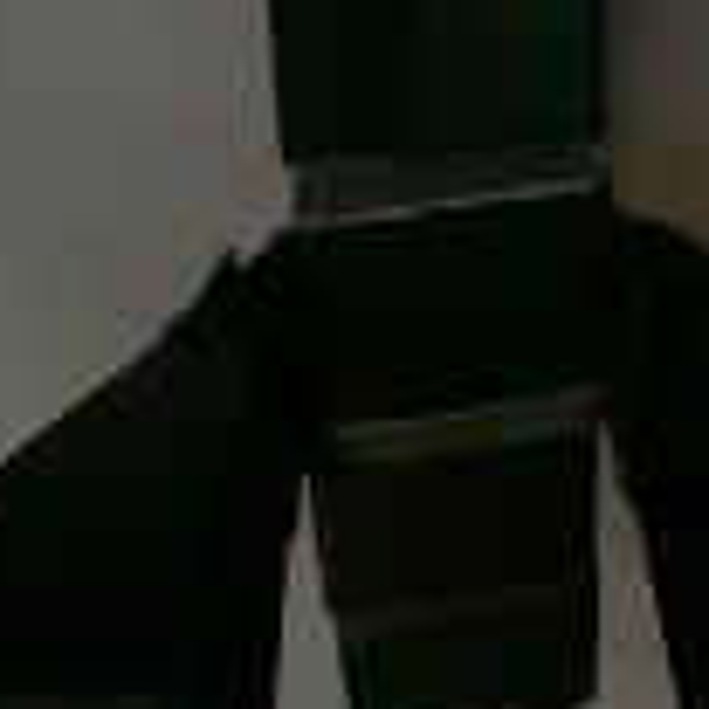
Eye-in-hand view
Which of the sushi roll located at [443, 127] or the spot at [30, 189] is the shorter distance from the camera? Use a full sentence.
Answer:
Of the sushi roll located at [443, 127] and the spot at [30, 189], nearest the camera position is the sushi roll located at [443, 127].
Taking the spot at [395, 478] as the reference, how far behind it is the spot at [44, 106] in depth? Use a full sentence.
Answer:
The spot at [44, 106] is farther from the camera than the spot at [395, 478] by 9.0 centimetres.
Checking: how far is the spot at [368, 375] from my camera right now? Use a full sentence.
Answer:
In this image, the depth of the spot at [368, 375] is roughly 12.6 centimetres.
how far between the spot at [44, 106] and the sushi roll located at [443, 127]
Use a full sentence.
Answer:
Taking depth into account, the spot at [44, 106] and the sushi roll located at [443, 127] are 12.5 centimetres apart.
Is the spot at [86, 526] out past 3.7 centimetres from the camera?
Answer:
yep
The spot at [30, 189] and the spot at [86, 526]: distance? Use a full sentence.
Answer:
distance from the spot at [30, 189] to the spot at [86, 526] is roughly 16.2 centimetres
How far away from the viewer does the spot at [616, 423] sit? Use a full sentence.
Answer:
In camera coordinates, the spot at [616, 423] has a depth of 13.1 centimetres.
